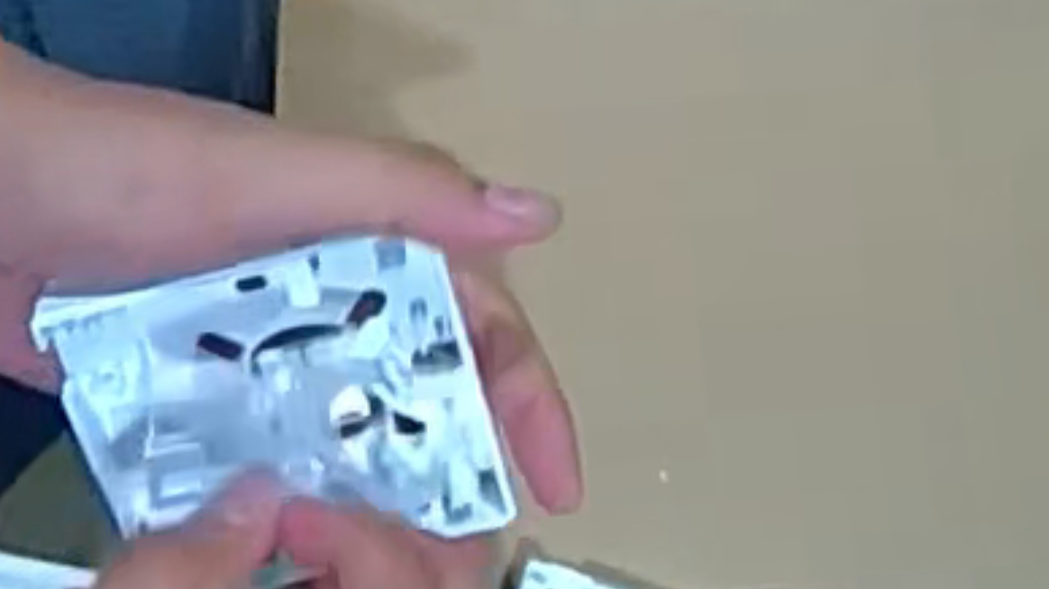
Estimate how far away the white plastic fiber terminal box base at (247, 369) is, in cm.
35.4
